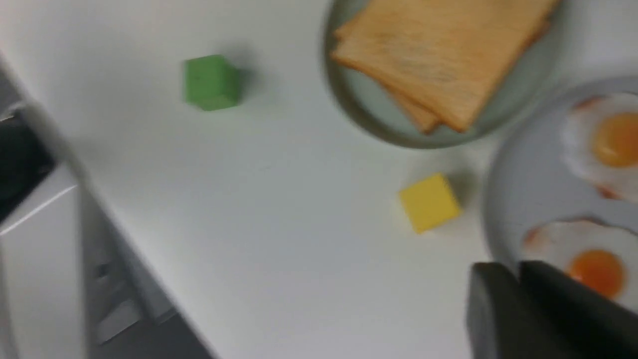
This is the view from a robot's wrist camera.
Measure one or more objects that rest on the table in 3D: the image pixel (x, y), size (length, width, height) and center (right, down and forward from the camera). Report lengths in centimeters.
1. green cube: [212, 83]; [4.0, 3.5, 3.5]; [-9.0, -8.0, 39.7] cm

